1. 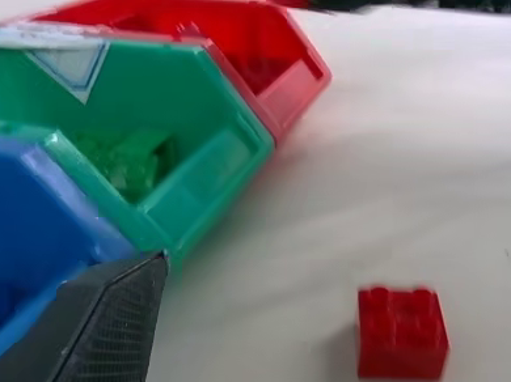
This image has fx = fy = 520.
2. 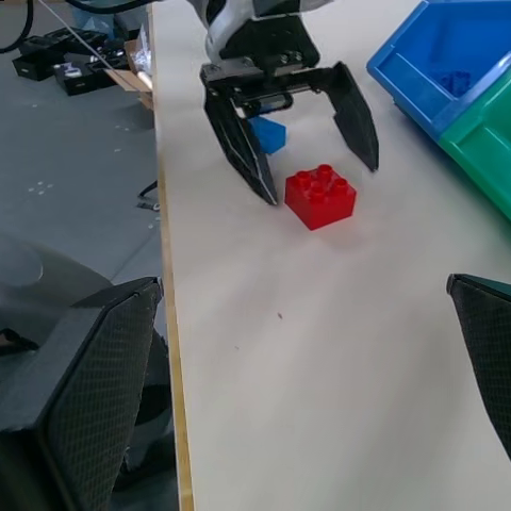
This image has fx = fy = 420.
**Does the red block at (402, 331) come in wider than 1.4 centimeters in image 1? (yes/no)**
Yes

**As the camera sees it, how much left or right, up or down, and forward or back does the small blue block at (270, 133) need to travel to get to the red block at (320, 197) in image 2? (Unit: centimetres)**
Right by 3 centimeters / down by 5 centimeters / back by 5 centimeters

